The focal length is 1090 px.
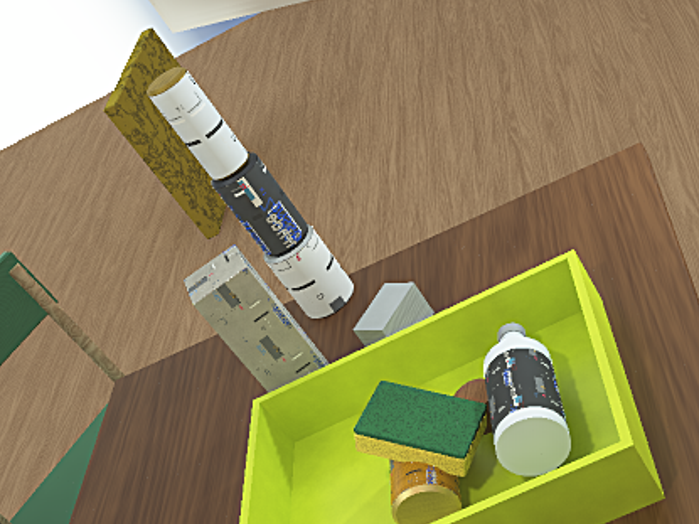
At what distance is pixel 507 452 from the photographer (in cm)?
97.8

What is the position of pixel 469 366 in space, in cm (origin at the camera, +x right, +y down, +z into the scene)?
(13.3, 11.6, 120.0)

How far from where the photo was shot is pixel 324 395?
1230 millimetres

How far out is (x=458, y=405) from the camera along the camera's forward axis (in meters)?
1.050

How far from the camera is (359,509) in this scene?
1.122 meters

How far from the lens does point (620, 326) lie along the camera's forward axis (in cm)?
111.7

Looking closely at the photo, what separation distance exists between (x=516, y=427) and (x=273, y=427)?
0.363 m

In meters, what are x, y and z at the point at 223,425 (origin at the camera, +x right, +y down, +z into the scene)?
(-0.156, 0.205, 1.384)

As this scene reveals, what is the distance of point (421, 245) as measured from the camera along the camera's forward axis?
1454mm

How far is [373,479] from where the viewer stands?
1146 mm

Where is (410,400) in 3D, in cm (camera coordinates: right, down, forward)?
(5.9, 13.5, 106.1)

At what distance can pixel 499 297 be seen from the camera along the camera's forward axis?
45.49 inches

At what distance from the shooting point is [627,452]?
2.911ft
